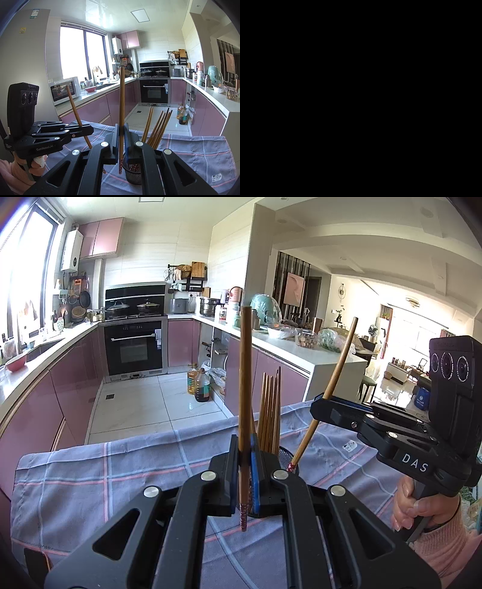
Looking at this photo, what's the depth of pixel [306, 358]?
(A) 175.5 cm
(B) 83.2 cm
(B)
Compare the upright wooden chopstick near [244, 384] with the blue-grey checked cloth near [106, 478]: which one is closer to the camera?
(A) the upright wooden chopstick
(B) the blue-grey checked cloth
(A)
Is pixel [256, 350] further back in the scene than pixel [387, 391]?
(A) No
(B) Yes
(A)
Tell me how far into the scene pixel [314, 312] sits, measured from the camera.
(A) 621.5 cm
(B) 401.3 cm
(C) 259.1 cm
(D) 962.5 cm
(B)
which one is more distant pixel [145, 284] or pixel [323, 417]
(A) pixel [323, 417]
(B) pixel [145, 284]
(B)
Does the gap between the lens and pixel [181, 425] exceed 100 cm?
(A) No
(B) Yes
(B)
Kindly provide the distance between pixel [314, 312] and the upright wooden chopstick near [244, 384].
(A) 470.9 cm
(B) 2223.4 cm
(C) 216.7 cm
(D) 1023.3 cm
(A)
